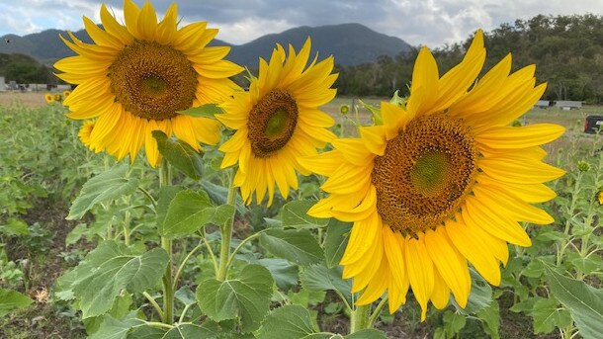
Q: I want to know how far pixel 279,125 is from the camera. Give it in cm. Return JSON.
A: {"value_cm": 85.0}
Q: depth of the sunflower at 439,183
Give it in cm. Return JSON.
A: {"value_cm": 72.0}
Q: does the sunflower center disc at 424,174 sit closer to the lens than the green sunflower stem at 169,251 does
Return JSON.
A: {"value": true}
